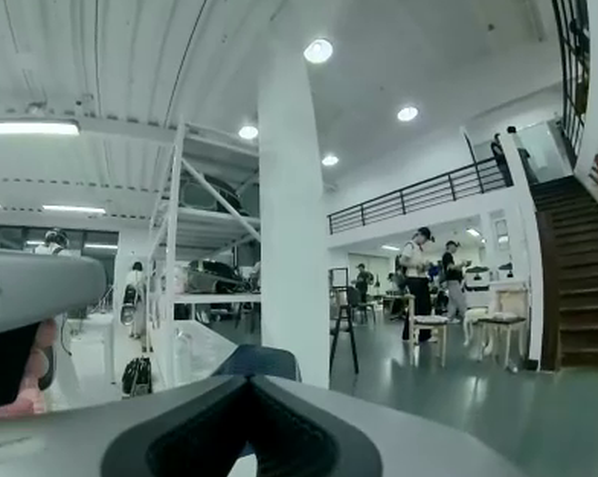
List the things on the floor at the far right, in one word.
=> Chairs
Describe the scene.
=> This is a large indoor workspace with pale walls, a shiny floor and bright ceiling lights. Several people stand among chairs and equipment, with a loaded rack to the left of a thick column. A staircase is on the right, and an upper level has a dark railing.
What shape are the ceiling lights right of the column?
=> Round
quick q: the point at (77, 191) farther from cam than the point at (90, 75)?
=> Yes
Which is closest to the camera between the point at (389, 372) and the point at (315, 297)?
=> The point at (315, 297)
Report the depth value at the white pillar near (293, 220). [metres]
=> Around 1.12 m
